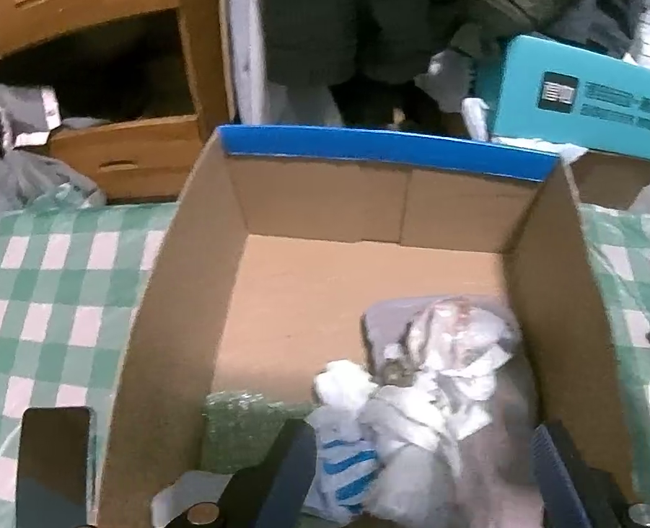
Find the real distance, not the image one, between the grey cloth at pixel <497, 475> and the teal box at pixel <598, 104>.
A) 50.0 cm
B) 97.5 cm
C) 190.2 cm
A)
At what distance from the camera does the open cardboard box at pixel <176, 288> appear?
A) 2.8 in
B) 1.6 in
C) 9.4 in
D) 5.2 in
C)
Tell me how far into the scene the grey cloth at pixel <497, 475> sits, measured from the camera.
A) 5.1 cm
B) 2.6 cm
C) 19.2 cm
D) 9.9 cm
C)
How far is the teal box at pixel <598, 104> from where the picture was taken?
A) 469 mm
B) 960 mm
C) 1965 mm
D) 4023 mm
A)
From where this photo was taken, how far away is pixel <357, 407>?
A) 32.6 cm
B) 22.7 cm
B)
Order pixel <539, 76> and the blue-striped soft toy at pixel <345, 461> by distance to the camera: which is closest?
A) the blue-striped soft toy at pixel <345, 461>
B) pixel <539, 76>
A)
